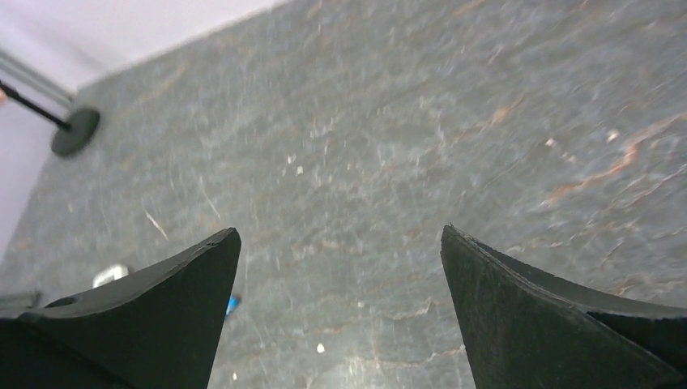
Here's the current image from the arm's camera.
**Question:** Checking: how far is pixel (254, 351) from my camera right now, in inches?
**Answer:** About 13.9 in

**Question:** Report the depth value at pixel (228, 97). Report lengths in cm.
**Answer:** About 54.9 cm

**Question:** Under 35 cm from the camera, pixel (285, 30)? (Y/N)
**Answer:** N

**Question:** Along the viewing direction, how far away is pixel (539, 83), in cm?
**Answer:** About 35.3 cm

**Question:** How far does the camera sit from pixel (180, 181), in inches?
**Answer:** About 20.0 in

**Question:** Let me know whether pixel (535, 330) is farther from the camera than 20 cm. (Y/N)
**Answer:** N

